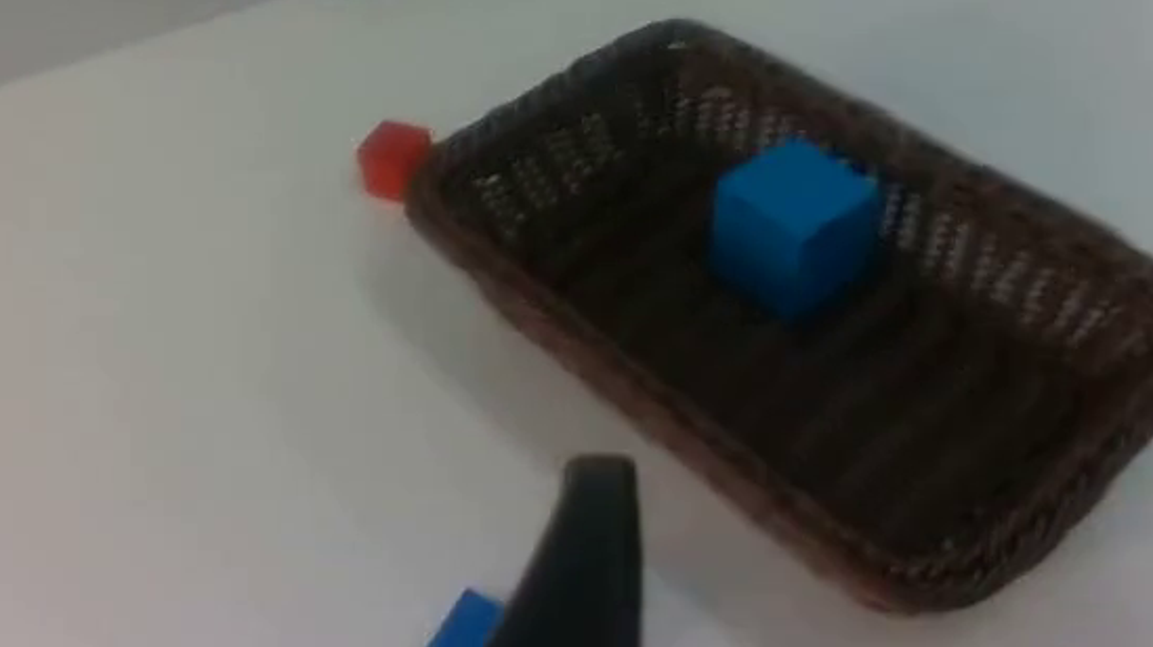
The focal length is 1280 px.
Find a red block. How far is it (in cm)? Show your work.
Position in the image: (391, 158)
Endpoints: (370, 196), (406, 122)
Span in the image = √((406 - 370)² + (196 - 122)²) = 82 px
Physical span ≈ 4.1 cm
Distance = focal length · physical span / span in the image = 1280 · 4.1 / 82 = 64.0 cm
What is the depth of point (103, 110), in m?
0.72
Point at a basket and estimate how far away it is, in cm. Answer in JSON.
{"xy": [822, 335], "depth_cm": 54.9}
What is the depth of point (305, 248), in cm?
62.3
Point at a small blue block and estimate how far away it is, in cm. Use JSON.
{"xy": [465, 635], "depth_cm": 44.2}
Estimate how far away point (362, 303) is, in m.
0.59
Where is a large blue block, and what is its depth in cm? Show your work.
Position in the image: (797, 230)
Endpoints: (716, 180), (864, 269)
Span in the image = √((864 - 716)² + (269 - 180)²) = 173 px
Physical span ≈ 7.6 cm
Distance = focal length · physical span / span in the image = 1280 · 7.6 / 173 = 56.2 cm
